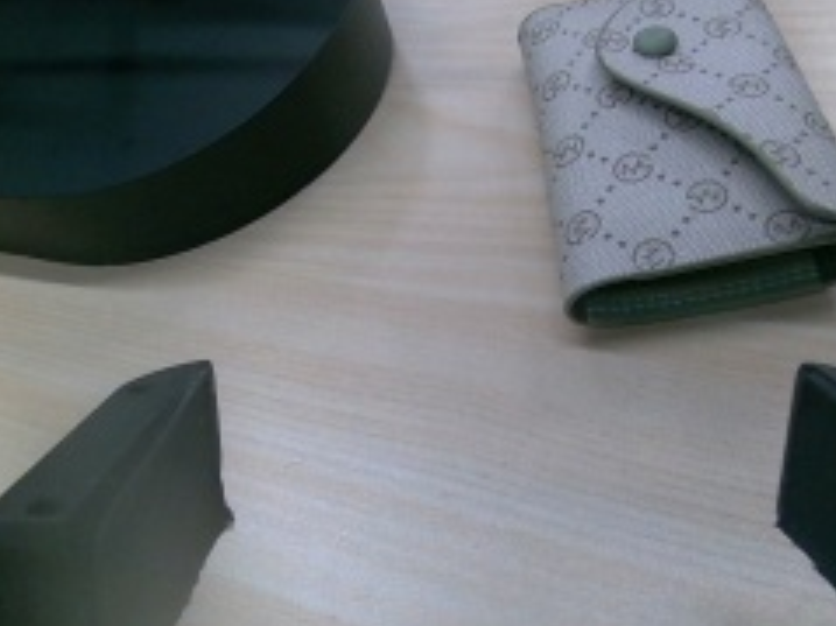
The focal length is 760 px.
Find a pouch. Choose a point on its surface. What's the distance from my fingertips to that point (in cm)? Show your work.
Where the fingertips would meet: at (492, 400), depth ≈ 11.2 cm
Pouch: at (697, 141), depth ≈ 17.0 cm
Ahead = object depth − fingertip depth = 17.0 − 11.2 = 5.8 cm
Right of the fingertips ≈ 5.1 cm
Down from the fingertips ≈ -5.5 cm
Straight-line distance = √(ahead² + right² + down²) = √(5.8² + 5.1² + (-5.5)²) = 9.5 cm
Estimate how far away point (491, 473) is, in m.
0.162
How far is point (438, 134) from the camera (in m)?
0.226
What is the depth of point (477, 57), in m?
0.241
